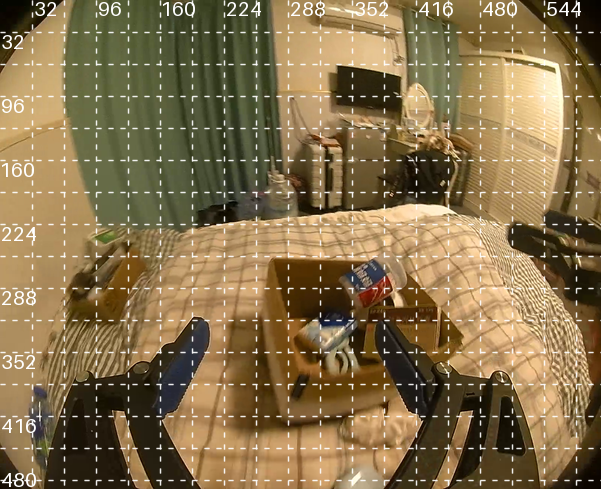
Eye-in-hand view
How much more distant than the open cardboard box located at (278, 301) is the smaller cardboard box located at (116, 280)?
around 0.7ft
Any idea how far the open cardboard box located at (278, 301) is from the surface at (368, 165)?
around 6.7ft
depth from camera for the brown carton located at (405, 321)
around 0.9ft
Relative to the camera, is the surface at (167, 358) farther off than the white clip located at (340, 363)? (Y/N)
N
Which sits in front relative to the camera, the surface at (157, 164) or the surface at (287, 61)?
the surface at (157, 164)
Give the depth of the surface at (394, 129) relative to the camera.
around 6.4ft
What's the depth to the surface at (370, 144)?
around 6.0ft
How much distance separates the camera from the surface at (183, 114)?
around 5.7ft
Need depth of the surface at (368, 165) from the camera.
around 6.3ft
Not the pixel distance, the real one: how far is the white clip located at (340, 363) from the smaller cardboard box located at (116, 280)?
around 1.7ft
